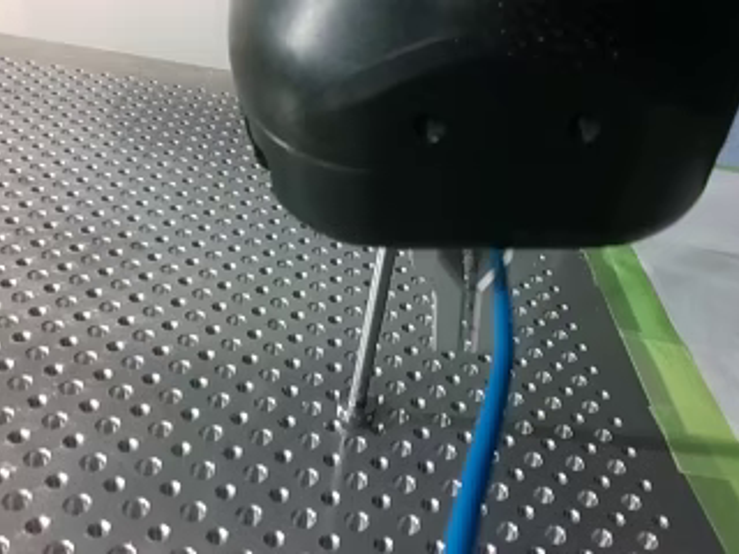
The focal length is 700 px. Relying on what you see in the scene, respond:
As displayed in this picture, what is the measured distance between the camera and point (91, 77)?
2.010 feet

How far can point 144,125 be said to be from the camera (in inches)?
21.58

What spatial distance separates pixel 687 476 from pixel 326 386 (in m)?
0.172

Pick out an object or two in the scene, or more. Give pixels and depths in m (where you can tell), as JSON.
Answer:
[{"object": "thin post", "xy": [370, 331], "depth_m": 0.289}, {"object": "cable", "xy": [490, 416]}]

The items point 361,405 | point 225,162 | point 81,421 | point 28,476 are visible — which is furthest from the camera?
point 225,162

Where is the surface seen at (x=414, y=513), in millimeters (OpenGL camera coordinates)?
(18, -93, -274)

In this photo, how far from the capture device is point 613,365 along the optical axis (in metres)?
0.381

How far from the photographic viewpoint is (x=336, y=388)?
1.076ft

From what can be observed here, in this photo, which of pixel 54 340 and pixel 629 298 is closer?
pixel 54 340

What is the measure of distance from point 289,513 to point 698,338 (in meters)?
0.289

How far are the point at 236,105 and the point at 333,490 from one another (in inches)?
16.75

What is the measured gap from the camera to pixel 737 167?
29.61 inches

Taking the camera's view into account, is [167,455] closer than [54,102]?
Yes

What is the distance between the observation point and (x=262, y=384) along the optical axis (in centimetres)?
32.3

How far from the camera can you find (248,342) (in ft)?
1.141

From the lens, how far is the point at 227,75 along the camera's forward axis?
2.235ft

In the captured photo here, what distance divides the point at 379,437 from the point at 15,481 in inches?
5.50

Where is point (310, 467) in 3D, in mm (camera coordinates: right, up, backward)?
(-24, -78, -286)
